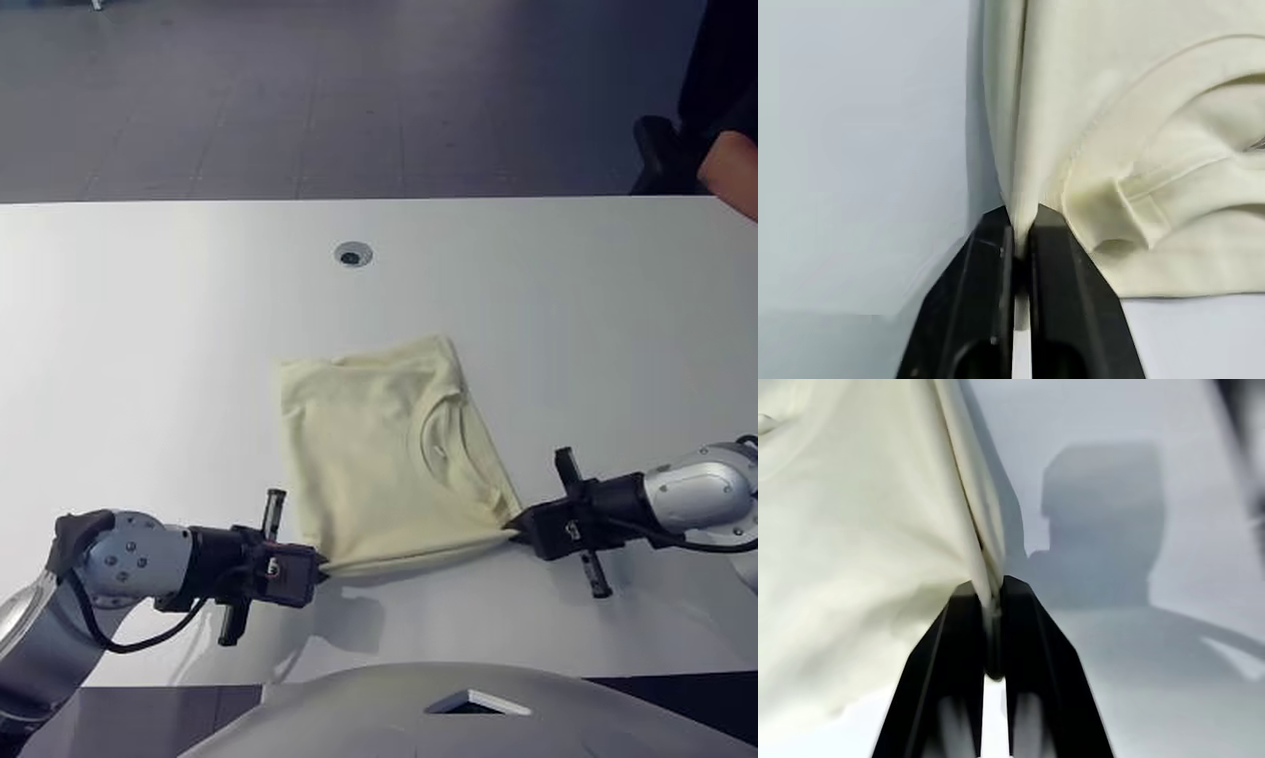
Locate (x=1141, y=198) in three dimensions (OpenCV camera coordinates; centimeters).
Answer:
(4.6, 0.3, 10.2)

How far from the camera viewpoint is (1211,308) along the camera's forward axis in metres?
0.116

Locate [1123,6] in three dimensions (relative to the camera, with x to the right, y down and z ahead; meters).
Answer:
(0.038, -0.062, 0.098)

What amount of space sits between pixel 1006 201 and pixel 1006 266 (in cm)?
2.4

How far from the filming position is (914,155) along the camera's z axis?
0.095 metres

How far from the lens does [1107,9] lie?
95mm

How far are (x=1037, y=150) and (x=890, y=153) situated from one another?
0.046m

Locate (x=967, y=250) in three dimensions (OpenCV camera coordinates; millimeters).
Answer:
(-10, 14, 69)

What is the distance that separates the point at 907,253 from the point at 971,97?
55 mm

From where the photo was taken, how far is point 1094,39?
0.094 metres

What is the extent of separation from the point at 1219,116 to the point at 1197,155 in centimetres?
1.9

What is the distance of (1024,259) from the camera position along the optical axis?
7.6 cm

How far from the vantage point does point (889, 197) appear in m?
0.093

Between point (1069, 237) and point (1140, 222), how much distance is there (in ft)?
0.142

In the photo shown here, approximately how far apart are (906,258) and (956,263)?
0.032m

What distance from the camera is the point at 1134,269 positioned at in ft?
0.356

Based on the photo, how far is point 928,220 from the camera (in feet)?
0.309

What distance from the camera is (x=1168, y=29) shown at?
0.342 ft
